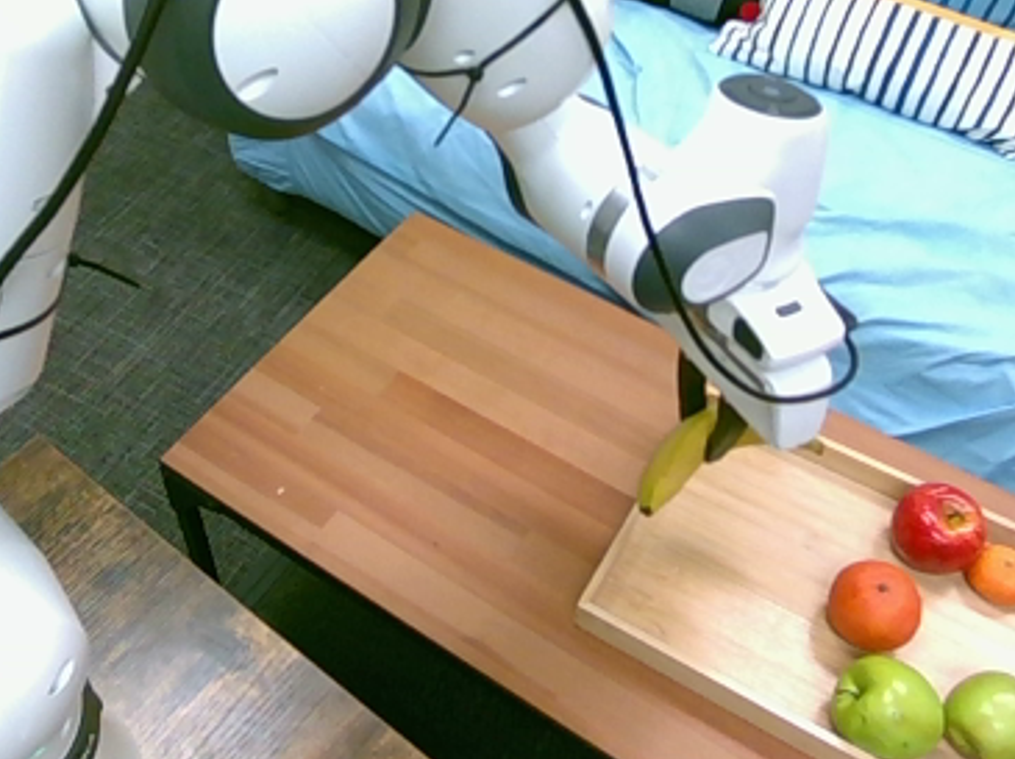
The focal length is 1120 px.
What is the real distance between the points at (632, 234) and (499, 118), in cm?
19.8
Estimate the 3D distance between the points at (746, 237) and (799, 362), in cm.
13.4
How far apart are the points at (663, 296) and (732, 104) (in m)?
0.134
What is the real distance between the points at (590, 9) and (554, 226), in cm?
26.5
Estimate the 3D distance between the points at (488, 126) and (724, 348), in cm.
38.3
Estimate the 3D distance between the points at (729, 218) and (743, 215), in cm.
1.2
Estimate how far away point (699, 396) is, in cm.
95.1
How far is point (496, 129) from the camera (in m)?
0.571
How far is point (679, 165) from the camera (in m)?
0.728
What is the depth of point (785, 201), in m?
0.751
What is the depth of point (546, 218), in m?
0.787
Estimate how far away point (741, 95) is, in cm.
73.2
